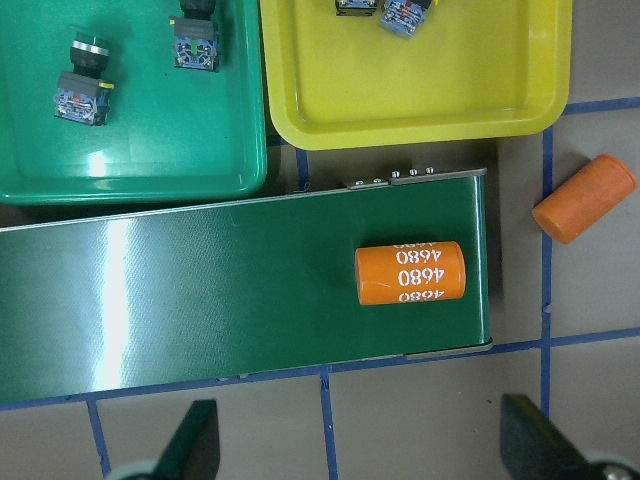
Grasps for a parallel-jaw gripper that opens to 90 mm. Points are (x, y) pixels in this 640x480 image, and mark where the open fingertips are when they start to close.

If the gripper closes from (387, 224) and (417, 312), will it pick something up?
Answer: Yes

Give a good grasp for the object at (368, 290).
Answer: [[405, 229], [407, 307]]

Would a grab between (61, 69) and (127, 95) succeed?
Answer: Yes

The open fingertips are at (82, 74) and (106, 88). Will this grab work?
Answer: No

